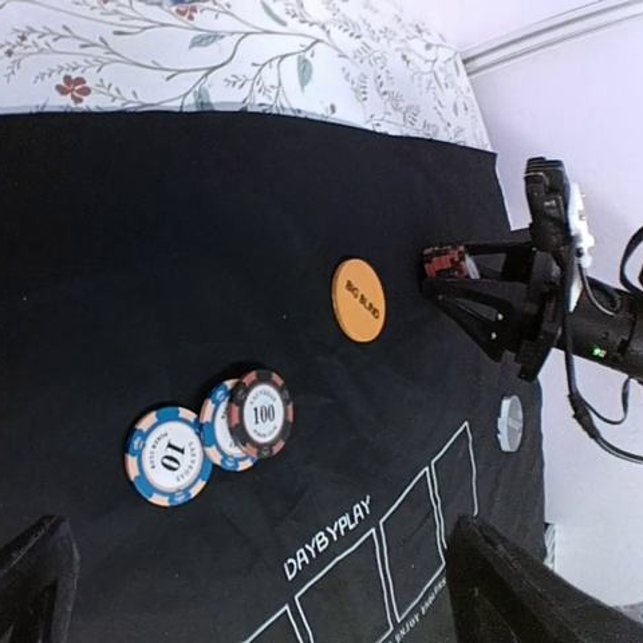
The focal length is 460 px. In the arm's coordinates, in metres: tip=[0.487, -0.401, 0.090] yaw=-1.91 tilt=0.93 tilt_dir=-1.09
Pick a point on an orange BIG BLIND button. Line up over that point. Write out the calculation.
Orange BIG BLIND button: pixel (358, 288)
Where the gripper would land: (110, 486)
Error right in the picture ≈ 0.145 m
Error up in the picture ≈ 0.097 m
Picture right, in the arm's axes = (cos(yaw), sin(yaw)) = (cos(-1.91), sin(-1.91)) = (-0.333, -0.943)
Picture up, in the arm's axes = (-sin(yaw), cos(yaw)) = (0.943, -0.333)
Move = error right * picture right + error up * picture up = 0.145 * (-0.333, -0.943) + 0.097 * (0.943, -0.333) = (0.043, -0.169) m
New position = tip + move = (0.487, -0.401) + (0.043, -0.169) = (0.530, -0.570) m
Distance to move = sqrt(0.043^2 + (-0.169)^2) = 0.174 m
Lined up before the move (within 0.02 m)? 0.174 >= 0.02, so no
